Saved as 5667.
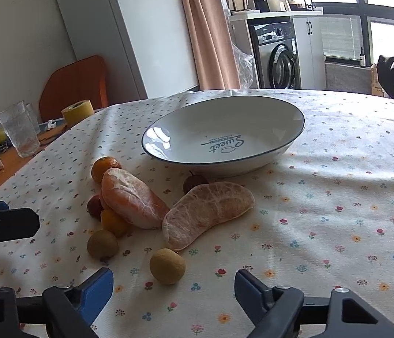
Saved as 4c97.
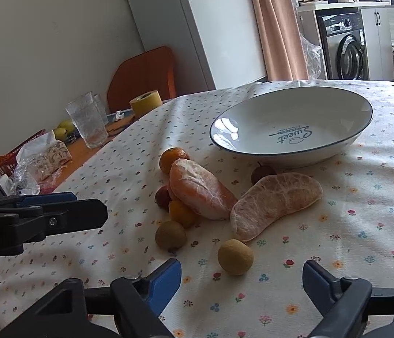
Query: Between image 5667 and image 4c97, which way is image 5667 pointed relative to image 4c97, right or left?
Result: Right
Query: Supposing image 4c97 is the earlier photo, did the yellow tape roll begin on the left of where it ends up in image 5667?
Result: No
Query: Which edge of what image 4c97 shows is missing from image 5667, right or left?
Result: Left
